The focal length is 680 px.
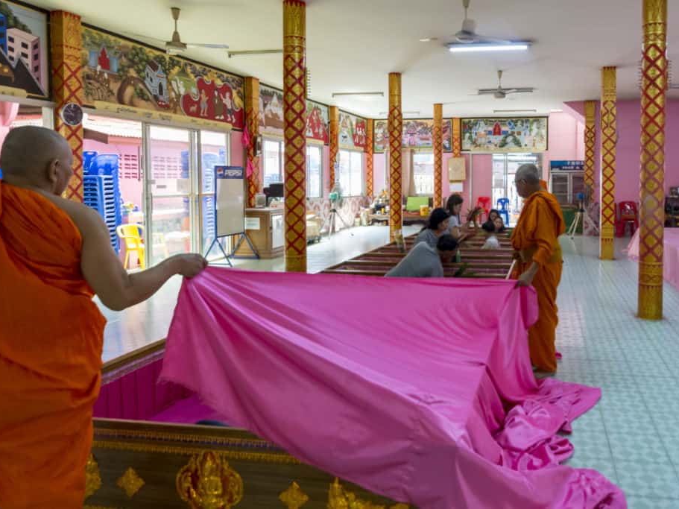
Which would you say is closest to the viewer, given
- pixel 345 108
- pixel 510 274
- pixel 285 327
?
pixel 285 327

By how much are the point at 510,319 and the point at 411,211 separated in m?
18.1

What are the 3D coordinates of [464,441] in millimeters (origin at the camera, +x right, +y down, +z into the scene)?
(454, 679, 2483)

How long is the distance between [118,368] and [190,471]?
91 centimetres

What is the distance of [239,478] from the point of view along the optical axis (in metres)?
2.43

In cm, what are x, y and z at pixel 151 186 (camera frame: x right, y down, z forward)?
(-300, -108, 1089)

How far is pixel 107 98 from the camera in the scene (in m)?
9.43

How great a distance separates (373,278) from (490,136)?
61.1ft

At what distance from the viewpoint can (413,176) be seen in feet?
75.1

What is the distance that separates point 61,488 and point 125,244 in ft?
30.5

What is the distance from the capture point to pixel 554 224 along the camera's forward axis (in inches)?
205

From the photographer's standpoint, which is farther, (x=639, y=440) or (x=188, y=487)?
(x=639, y=440)

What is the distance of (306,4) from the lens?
853 centimetres

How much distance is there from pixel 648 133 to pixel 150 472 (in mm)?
6546

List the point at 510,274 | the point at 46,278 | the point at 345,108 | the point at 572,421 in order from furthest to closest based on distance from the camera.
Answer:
the point at 345,108 > the point at 510,274 > the point at 572,421 > the point at 46,278

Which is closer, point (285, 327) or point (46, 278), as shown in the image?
point (46, 278)

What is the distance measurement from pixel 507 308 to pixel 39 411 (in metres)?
2.81

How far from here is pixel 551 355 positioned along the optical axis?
5387 mm

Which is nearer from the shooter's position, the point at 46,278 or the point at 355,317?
the point at 46,278

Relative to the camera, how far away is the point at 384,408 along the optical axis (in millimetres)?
2415

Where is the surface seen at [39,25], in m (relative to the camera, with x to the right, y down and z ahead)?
(-3.61, -2.76, 8.22)

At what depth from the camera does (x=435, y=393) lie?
10.0ft

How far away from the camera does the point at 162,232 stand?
38.0 ft
